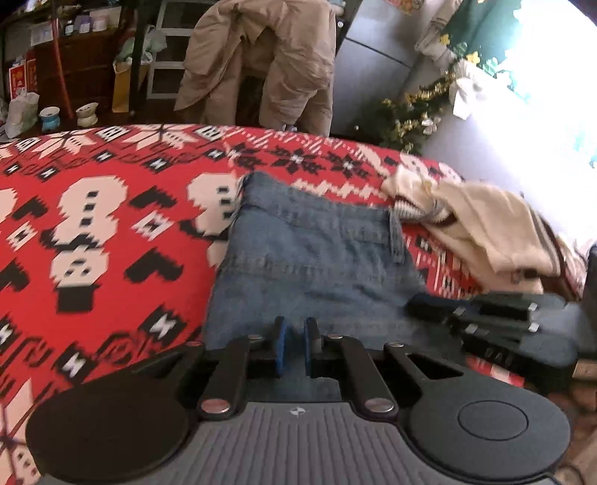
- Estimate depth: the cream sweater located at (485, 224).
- Looks like 11.7 in.
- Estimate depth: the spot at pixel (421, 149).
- Looks like 54.0 in.
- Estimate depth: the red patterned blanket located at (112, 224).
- Looks like 7.5 in.
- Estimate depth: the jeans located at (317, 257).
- Looks like 8.4 in.
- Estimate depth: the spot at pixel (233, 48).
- Looks like 26.7 in.
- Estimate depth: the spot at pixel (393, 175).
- Looks like 14.2 in.
